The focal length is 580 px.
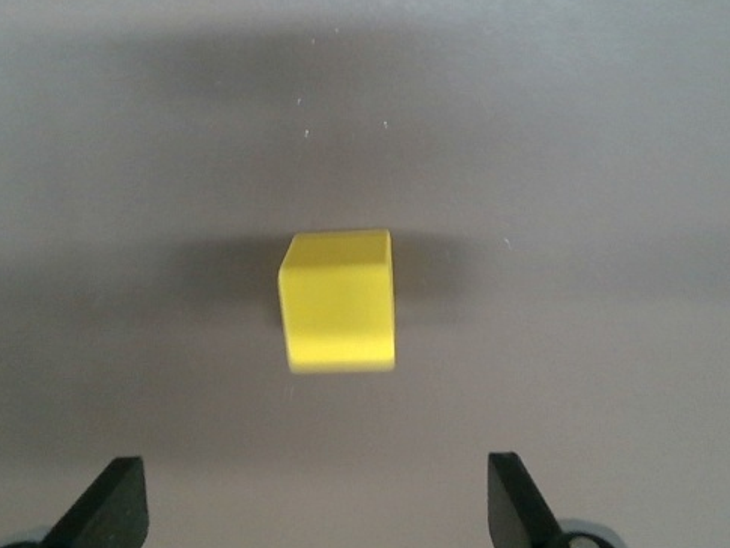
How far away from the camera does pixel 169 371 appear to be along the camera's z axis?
342 millimetres

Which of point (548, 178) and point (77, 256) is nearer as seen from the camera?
point (548, 178)

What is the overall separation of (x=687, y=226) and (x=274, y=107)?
215mm

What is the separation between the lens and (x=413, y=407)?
1.127 feet

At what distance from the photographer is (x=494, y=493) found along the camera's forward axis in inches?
5.71

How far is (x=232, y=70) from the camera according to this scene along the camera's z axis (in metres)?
0.274

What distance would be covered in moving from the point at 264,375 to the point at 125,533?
20.3 cm

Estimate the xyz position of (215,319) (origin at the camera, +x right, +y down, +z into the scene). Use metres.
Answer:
(-0.084, 0.026, 0.328)

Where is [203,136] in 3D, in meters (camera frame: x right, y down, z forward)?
(-0.080, -0.069, 0.287)

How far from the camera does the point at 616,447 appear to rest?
13.71 inches

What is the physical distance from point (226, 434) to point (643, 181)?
27.3 cm

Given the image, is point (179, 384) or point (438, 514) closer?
point (179, 384)

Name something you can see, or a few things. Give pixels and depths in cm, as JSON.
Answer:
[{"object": "block", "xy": [339, 301], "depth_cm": 26.8}]

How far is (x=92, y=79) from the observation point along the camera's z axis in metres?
0.278

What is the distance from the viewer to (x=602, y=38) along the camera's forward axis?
261 millimetres

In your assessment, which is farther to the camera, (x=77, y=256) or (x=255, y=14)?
(x=77, y=256)

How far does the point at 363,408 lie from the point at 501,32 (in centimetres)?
21.6

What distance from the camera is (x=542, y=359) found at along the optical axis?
327mm
